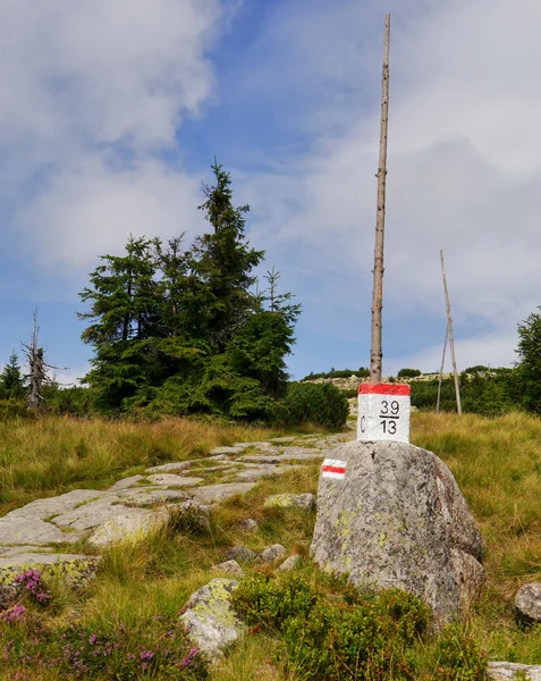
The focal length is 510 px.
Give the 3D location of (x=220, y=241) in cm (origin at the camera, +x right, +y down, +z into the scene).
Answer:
(-182, -361, 1862)

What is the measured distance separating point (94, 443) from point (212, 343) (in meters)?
9.31

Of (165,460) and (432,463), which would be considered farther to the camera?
(165,460)

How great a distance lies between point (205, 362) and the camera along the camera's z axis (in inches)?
685

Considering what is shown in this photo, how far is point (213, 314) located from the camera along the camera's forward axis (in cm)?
1891

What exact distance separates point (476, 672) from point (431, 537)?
1379 mm

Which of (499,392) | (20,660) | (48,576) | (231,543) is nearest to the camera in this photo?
(20,660)

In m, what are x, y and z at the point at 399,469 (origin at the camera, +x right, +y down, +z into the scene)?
(1.14, 1.13, 4.50)

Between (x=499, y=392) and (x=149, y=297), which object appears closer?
(x=149, y=297)

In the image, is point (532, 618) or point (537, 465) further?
point (537, 465)

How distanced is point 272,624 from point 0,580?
211cm

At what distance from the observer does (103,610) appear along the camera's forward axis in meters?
3.64

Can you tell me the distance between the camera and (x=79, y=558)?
14.8 ft

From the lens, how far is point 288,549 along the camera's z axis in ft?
17.9

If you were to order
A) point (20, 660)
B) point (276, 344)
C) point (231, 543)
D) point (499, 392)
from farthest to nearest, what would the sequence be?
point (499, 392) > point (276, 344) > point (231, 543) > point (20, 660)

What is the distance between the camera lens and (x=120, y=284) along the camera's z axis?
737 inches

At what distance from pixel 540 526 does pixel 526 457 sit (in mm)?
3703

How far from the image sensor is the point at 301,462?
9.40 metres

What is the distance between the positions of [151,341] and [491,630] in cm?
1521

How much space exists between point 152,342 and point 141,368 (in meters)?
1.00

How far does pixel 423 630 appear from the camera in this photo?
384cm

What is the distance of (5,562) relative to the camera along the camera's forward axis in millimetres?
4316

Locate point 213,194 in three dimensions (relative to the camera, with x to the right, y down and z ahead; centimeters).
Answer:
(-218, -561, 1969)
